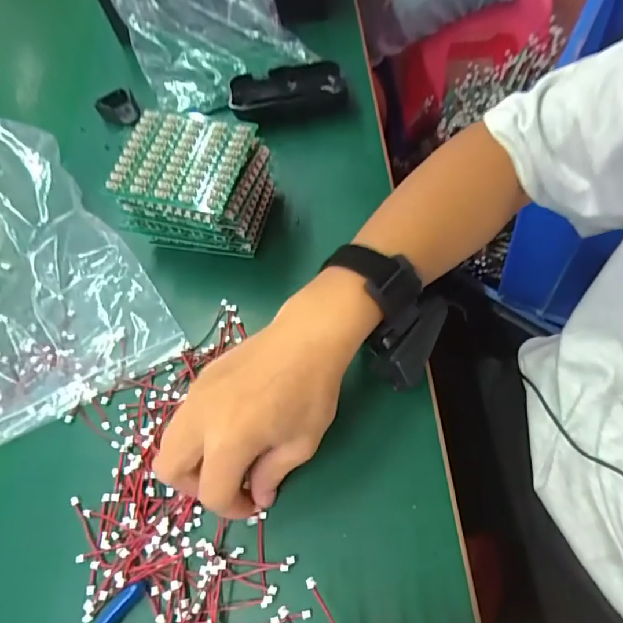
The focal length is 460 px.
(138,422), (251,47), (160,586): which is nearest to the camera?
(160,586)

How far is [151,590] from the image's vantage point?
285 mm

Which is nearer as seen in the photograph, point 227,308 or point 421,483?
point 421,483

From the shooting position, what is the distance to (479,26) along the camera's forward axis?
106.8 cm

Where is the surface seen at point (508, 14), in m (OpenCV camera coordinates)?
(0.457, -0.676, 1.055)

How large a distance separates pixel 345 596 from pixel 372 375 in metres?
0.139

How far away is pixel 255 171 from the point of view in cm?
38.0

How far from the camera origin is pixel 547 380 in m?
0.421

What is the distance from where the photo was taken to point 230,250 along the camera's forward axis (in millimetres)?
397

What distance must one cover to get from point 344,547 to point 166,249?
0.275 meters

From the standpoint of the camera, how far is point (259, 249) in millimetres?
400

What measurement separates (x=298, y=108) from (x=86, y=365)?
0.303 meters

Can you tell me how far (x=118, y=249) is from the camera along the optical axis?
40.9 cm

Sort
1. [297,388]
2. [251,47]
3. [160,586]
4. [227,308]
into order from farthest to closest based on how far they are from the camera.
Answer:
[251,47] > [227,308] > [160,586] > [297,388]

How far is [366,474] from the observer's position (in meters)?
0.298

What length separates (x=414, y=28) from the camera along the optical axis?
1.008 metres

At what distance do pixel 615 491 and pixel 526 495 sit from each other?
4.55 inches

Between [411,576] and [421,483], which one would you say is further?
[421,483]

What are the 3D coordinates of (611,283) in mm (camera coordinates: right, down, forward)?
(229, -21, 322)

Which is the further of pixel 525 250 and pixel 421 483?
pixel 525 250

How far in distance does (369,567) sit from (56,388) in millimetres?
251

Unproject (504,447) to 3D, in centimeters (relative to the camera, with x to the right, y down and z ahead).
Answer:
(21.2, 14.9, 46.8)

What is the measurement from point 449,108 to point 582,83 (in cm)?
77.9
